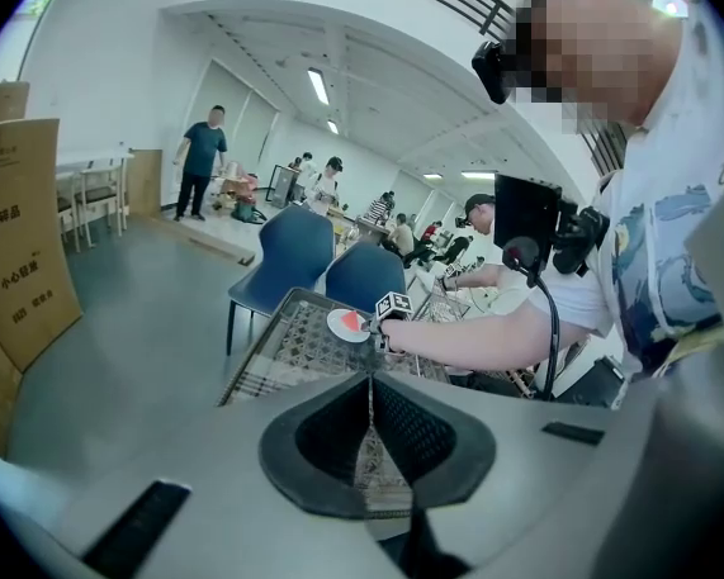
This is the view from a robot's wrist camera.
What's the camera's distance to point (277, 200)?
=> 4.489 m
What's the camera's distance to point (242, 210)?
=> 2.993 m
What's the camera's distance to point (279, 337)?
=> 0.496 m
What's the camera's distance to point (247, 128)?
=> 3.292 m
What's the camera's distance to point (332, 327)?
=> 0.603 m
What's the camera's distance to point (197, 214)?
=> 2.365 m
